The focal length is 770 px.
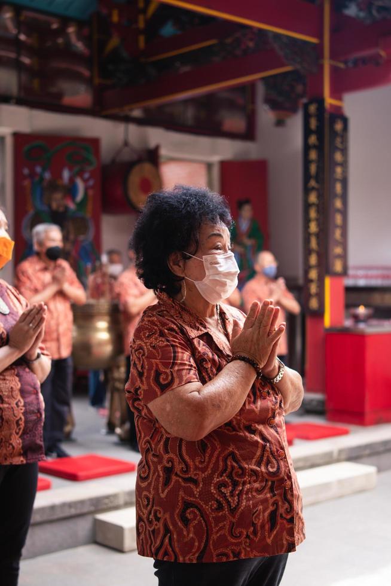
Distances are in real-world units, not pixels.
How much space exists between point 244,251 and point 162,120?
170 centimetres

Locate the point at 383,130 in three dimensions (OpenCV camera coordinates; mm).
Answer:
(2035, -1757, 8352)

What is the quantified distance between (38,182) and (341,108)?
2.91 metres

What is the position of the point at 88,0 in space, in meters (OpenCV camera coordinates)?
(-1.06, -2.89, 7.63)

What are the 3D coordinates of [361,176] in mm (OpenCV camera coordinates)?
(1831, -1283, 8516)

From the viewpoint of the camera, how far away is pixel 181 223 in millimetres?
1572

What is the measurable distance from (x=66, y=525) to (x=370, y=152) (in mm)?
6214

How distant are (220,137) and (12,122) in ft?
8.67

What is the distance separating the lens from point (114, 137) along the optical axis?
798 centimetres

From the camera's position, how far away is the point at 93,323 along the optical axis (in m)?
4.93

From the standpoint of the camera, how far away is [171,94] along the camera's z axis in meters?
7.24

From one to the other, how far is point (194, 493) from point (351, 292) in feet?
23.8

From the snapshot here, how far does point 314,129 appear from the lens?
5.82 metres

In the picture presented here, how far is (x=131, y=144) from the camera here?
8102 mm

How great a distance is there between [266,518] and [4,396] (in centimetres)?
92

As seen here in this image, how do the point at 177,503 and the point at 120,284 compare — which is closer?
the point at 177,503

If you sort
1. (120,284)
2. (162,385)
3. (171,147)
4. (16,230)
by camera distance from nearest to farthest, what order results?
(162,385) → (120,284) → (16,230) → (171,147)

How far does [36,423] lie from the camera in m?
2.19

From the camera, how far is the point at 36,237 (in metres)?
4.38

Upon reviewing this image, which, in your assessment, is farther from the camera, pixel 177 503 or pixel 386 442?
pixel 386 442

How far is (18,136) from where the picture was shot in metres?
7.13

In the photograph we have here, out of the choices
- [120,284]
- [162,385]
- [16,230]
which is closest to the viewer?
[162,385]
